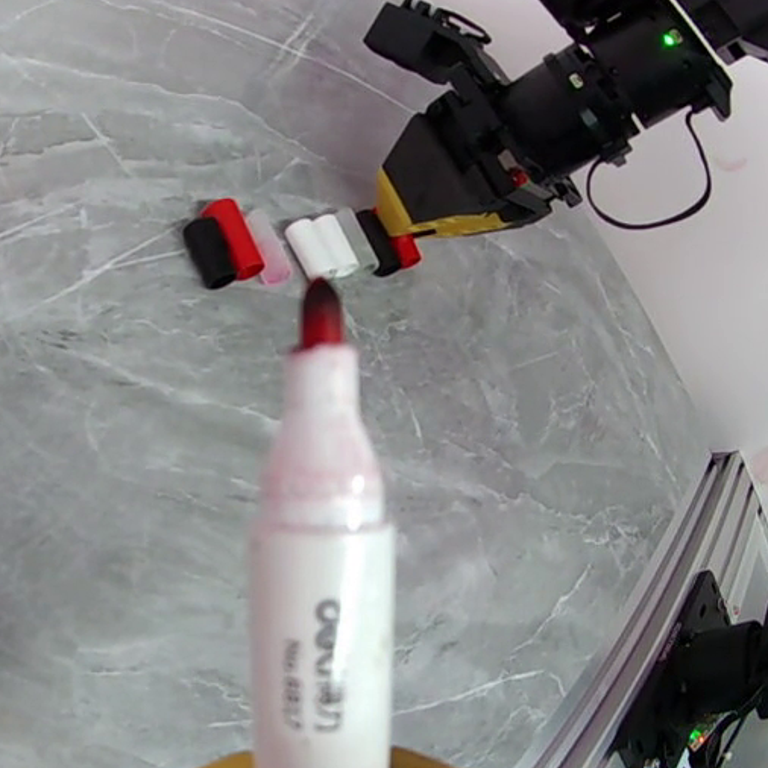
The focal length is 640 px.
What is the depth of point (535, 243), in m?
0.452
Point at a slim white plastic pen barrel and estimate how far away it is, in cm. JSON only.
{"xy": [325, 539], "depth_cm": 6.0}
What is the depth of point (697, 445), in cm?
52.3
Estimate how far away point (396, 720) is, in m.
0.259
